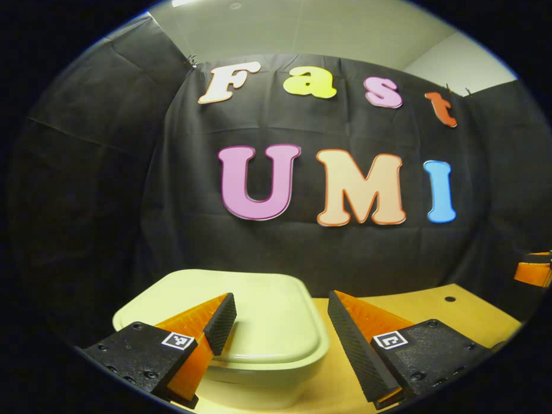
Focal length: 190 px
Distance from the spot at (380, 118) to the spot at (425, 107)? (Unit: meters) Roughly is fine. The distance is about 0.31 meters.
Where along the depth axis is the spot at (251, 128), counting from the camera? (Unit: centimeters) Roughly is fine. Estimated at 66 centimeters.
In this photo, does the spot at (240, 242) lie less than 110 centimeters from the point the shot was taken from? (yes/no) Yes
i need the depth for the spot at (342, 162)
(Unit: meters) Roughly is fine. Close to 0.62 meters.
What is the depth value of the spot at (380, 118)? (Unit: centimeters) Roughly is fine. Approximately 61 centimeters.
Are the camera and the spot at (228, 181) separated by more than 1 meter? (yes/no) No
